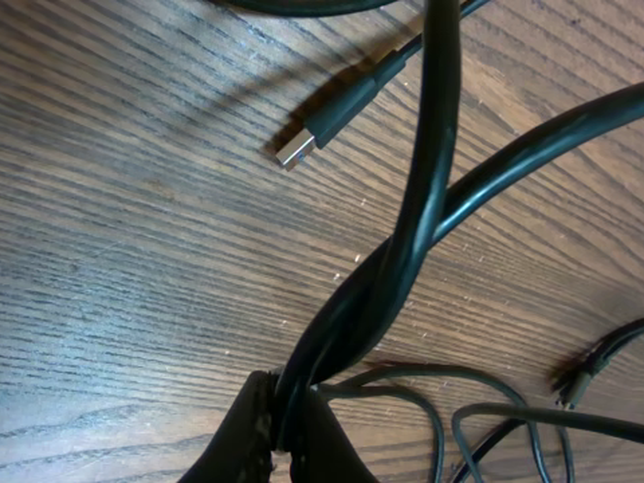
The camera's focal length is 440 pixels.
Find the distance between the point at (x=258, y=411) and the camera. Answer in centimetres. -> ~7 cm
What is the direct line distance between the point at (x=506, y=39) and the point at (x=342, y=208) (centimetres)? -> ~9 cm
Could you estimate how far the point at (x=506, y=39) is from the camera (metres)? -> ~0.16 m
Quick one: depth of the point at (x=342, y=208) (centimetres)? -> ~16 cm
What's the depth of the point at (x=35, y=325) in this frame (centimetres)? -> ~13 cm
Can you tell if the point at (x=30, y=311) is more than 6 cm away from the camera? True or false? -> True
